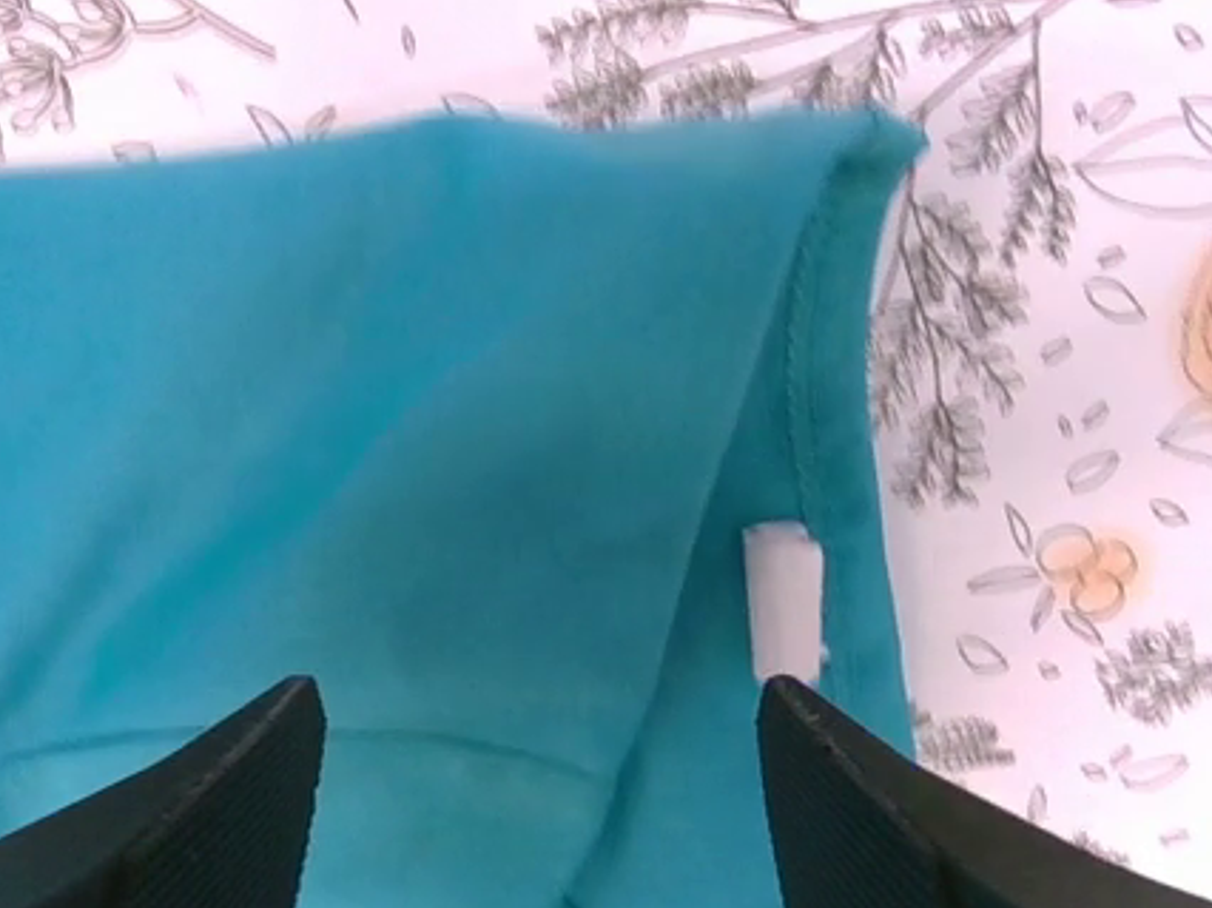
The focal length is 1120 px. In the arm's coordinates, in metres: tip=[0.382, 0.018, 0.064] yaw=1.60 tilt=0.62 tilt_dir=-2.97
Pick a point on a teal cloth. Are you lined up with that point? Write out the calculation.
Teal cloth: pixel (29, 465)
Spot straight below the gripper: (565, 609)
Gap right in the picture ≈ -0.091 m
Gap up in the picture ≈ 0.023 m
Picture right, in the arm's axes = (cos(yaw), sin(yaw)) = (cos(1.60), sin(1.60)) = (-0.029, 1.000)
Picture up, in the arm's axes = (-sin(yaw), cos(yaw)) = (-1.000, -0.029)
Move = gap right · picture right + gap up · picture up = -0.091 · (-0.029, 1.000) + 0.023 · (-1.000, -0.029) = (-0.020, -0.092) m
New position = tip + move = (0.382, 0.018) + (-0.020, -0.092) = (0.362, -0.074) m
Length of the move = √((-0.020)² + (-0.092)²) = 0.094 m
Lined up (within 0.02 m)? 0.094 ≥ 0.02, so no
